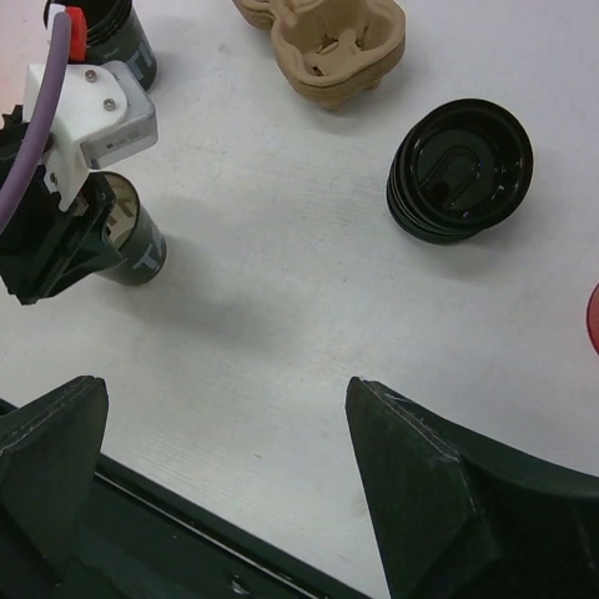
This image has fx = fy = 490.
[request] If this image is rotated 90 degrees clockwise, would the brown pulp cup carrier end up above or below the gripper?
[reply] below
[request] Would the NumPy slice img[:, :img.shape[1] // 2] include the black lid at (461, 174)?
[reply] no
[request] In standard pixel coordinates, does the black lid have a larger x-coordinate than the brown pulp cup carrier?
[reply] yes
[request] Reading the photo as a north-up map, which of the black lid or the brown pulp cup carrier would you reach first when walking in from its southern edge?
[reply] the black lid
